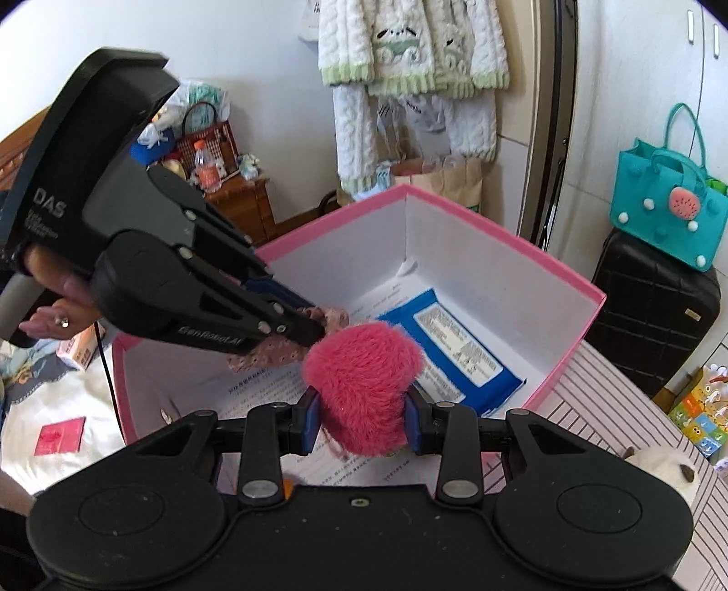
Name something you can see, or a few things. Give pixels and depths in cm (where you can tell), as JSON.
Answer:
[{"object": "cloth", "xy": [269, 357]}, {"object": "fluffy pink heart plush", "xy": [364, 382], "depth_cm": 13.5}, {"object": "pink box", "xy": [564, 268], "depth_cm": 19.4}]

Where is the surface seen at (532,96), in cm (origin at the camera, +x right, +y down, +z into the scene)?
(52.5, -66.6, 77.3)

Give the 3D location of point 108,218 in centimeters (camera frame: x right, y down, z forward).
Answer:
(-9.5, -3.6, 9.8)

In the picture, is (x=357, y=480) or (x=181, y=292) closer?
(x=181, y=292)

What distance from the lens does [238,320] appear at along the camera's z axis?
14.0 cm

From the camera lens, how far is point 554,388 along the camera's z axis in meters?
0.25

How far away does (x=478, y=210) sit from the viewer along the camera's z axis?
3.470 ft

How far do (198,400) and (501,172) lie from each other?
116.6cm

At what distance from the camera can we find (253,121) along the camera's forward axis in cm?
110.6

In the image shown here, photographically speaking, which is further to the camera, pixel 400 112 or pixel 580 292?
pixel 400 112

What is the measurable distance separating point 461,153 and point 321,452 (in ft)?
3.50

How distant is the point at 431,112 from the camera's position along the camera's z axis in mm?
1074

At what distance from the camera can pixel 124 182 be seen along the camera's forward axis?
11.8 cm

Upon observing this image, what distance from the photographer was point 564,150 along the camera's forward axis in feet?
2.54

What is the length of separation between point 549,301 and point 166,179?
10.20 inches

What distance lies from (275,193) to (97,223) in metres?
1.38

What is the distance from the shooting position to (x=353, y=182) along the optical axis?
908 millimetres
